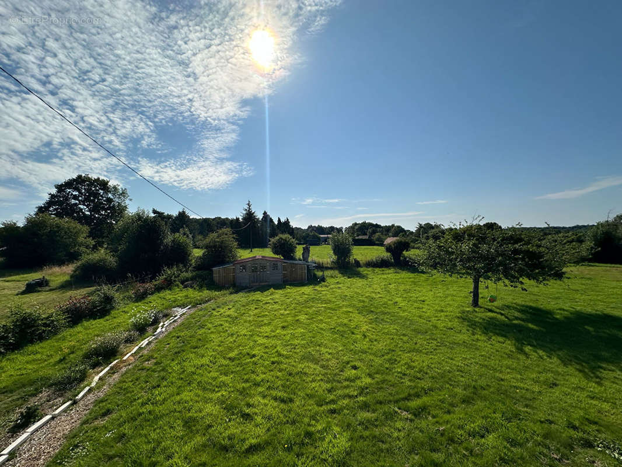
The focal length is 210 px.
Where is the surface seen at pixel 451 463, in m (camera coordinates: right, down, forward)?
(2.96, 4.84, 4.48)

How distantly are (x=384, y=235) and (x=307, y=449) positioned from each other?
74.9 meters

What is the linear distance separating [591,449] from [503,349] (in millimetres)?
4911

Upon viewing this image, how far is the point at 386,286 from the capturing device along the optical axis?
2075 centimetres

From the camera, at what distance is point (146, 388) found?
7004mm

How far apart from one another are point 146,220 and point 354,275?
25418 mm

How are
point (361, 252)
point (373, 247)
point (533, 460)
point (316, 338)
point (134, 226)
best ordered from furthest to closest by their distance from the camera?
point (373, 247) → point (361, 252) → point (134, 226) → point (316, 338) → point (533, 460)

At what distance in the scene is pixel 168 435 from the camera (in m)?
5.16

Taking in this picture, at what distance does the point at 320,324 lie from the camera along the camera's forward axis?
11.7 meters

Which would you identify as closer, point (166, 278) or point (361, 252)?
point (166, 278)

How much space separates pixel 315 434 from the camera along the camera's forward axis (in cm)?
518

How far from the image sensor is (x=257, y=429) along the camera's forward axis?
5309mm

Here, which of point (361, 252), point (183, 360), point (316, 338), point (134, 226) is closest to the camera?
point (183, 360)

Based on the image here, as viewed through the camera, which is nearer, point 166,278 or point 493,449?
point 493,449

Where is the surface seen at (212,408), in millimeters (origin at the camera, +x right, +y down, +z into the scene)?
(-2769, 4921, 5996)

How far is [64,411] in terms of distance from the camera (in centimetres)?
626

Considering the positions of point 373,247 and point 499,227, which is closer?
point 499,227

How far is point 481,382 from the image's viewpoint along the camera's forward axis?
23.3 feet

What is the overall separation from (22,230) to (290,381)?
136 feet

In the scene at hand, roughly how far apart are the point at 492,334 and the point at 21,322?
2303cm

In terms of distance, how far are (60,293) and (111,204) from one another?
3778cm

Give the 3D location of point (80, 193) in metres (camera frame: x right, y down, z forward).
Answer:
(-47.24, -8.18, 43.59)

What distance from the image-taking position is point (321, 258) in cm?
3697
